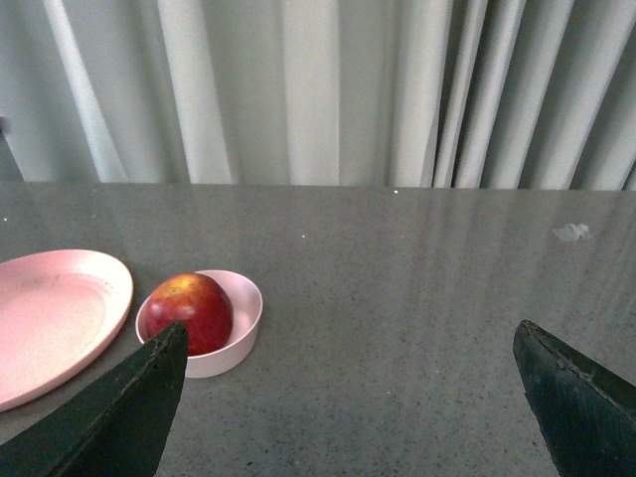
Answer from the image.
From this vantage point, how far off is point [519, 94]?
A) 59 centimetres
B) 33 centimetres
A)

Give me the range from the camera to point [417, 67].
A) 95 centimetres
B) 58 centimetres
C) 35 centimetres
B)

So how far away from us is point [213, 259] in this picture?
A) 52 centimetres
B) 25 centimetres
A)

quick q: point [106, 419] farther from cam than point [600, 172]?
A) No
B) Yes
A)

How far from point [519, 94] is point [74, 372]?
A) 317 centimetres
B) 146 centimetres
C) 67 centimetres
C)

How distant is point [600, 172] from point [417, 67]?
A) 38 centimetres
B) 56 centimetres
A)

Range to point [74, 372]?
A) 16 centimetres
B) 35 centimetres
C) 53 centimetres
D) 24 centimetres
B)

